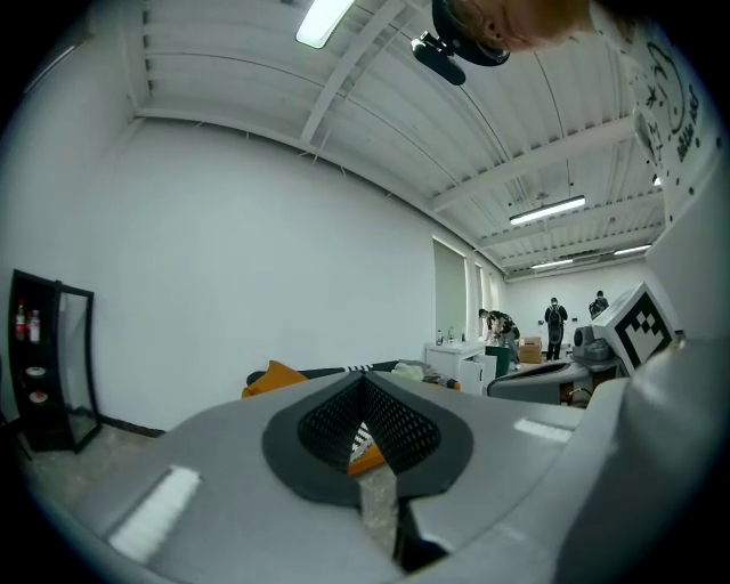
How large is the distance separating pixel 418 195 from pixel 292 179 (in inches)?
64.04

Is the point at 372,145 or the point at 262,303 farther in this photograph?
the point at 372,145

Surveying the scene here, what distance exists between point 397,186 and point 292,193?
125.8 centimetres

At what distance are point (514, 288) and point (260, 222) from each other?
22.825 feet

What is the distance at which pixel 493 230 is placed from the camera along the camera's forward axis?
2.938 m

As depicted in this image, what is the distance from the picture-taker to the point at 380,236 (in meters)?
1.912

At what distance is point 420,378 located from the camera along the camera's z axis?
1348mm

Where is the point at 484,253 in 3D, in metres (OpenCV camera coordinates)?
(2.825, -0.866, 3.590)

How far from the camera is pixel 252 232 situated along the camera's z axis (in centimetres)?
116.4

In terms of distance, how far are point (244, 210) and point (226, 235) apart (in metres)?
0.255

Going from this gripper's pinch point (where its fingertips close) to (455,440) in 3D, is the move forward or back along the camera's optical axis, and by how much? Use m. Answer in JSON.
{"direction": "back", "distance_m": 0.067}

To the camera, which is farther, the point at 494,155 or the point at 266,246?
the point at 494,155

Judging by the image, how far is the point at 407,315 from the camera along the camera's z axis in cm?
200.3

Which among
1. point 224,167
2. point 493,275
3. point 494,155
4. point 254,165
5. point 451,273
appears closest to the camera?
point 224,167

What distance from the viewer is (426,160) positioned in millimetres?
1626

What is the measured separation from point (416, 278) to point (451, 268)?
1.381m

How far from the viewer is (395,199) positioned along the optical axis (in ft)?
7.122

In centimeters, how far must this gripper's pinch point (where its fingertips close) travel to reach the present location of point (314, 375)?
135.2

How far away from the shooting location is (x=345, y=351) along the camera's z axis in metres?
1.485

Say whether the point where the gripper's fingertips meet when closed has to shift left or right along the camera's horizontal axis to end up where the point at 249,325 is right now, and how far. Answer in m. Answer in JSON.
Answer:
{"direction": "left", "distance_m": 0.837}

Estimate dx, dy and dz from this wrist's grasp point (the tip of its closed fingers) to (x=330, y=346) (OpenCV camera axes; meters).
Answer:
(-0.309, 0.427, 1.305)

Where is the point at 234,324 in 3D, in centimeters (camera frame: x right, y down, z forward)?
(-91.5, 24.1, 102.4)

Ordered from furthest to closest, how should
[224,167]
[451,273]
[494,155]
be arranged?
[451,273], [494,155], [224,167]

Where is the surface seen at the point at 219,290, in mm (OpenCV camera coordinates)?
(-1015, 2, 991)

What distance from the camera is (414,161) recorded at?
65.43 inches

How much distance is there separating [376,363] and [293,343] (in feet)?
2.800

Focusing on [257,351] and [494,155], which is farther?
[494,155]
